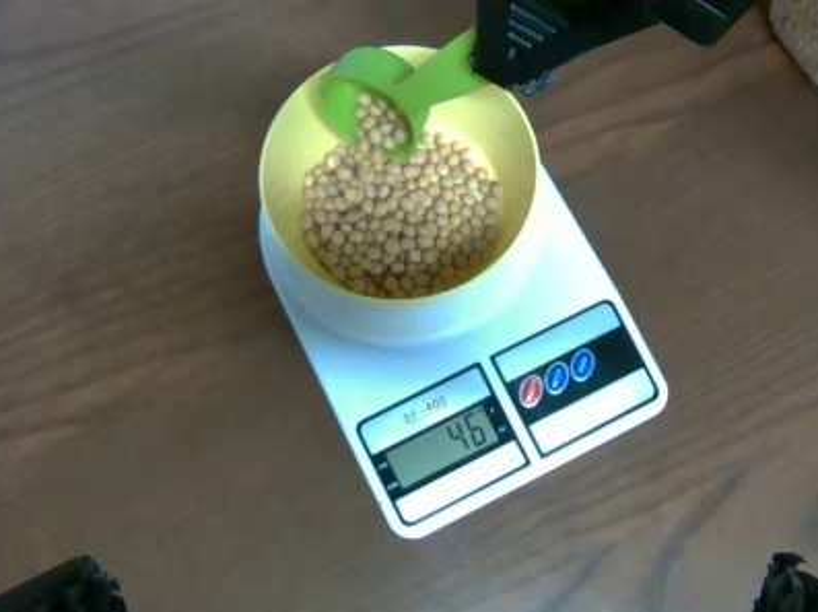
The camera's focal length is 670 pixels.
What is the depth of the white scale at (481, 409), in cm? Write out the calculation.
Real size ≈ 15.0 cm
Edges: (335, 409), (606, 274)
Size in the image = sqrt((606 - 335)^2 + (409 - 274)^2) = 303 px
Depth = focal length * real size / size in the image = 670 * 15.0 / 303 = 33.2 cm
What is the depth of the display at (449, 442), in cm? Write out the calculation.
Real size ≈ 5.1 cm
Edges: (394, 470), (490, 422)
Size in the image = sqrt((490 - 394)^2 + (470 - 422)^2) = 107 px
Depth = focal length * real size / size in the image = 670 * 5.1 / 107 = 31.9 cm
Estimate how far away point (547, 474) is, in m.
0.34
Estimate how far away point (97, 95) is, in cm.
38.7
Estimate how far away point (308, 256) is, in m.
0.30
